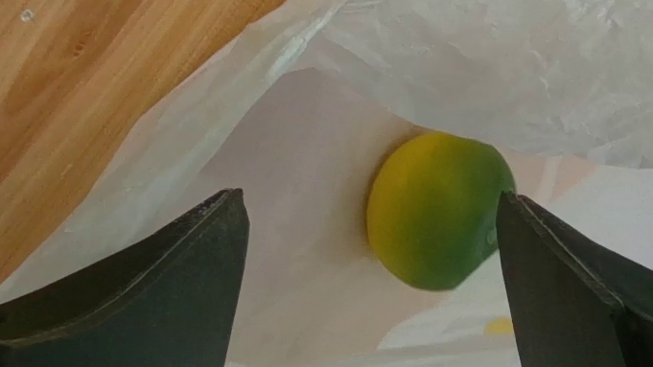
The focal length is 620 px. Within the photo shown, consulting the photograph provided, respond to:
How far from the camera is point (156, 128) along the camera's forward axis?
0.622ft

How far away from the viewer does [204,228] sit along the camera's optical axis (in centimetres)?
12.2

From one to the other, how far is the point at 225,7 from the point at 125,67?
3.7 centimetres

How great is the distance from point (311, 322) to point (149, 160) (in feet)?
0.364

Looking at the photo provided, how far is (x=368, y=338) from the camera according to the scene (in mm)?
278

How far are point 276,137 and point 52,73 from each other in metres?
0.081

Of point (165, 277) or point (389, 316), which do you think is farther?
point (389, 316)

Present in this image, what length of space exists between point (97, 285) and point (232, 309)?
5.3 centimetres

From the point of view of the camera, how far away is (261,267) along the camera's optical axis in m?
0.243

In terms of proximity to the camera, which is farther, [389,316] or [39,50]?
[389,316]

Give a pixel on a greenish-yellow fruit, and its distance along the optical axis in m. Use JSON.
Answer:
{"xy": [438, 210], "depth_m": 0.231}

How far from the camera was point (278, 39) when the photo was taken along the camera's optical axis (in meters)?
0.196

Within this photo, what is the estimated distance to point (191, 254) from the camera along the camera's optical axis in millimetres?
112

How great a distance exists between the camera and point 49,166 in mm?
172

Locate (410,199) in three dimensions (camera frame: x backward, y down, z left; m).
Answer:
(-0.235, 0.006, -0.033)

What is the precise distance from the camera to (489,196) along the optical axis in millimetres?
233

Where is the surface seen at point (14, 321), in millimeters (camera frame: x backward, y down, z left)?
(-79, 17, 38)

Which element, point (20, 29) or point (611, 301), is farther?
point (20, 29)
